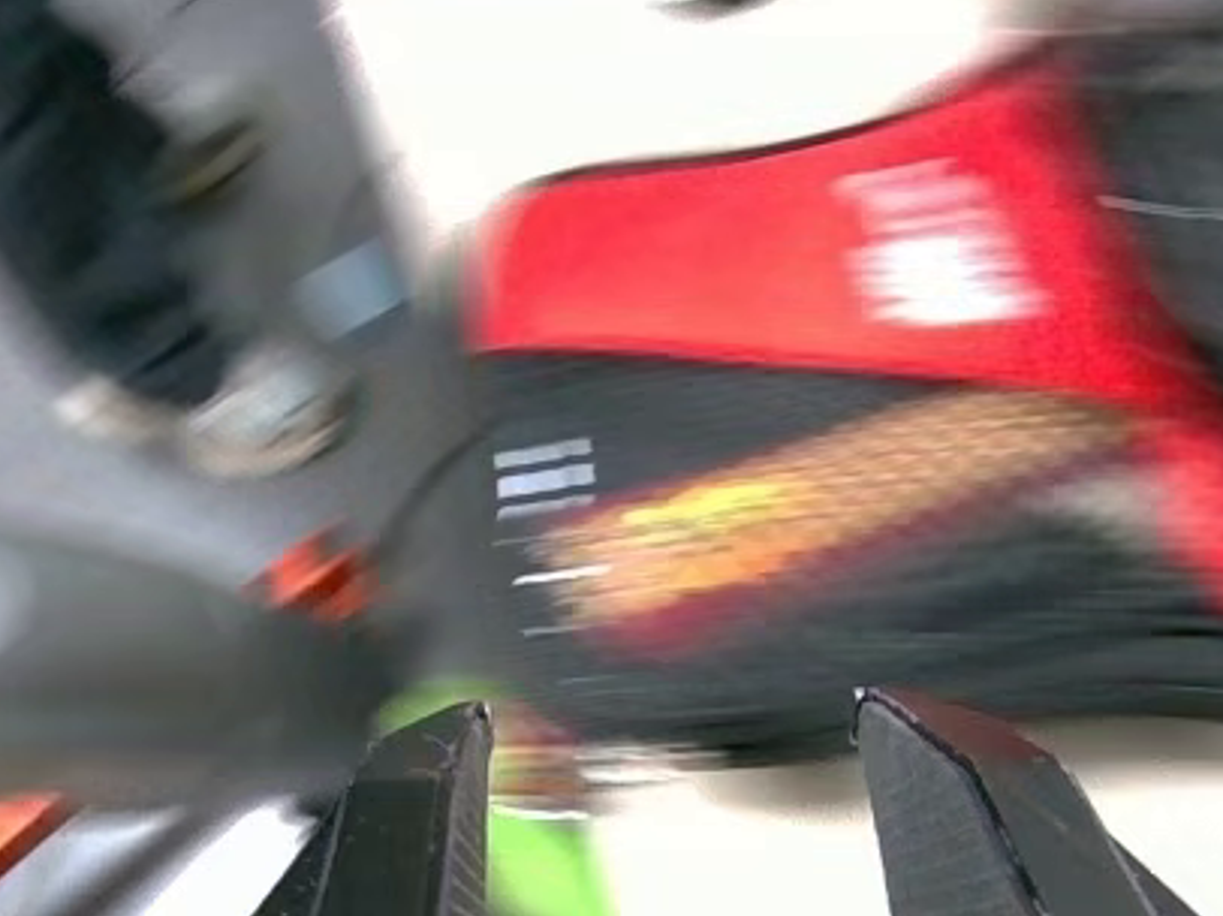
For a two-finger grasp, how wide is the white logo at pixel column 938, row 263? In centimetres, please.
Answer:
~2.9 centimetres
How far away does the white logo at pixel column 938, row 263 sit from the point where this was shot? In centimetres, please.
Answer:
~21.4 centimetres
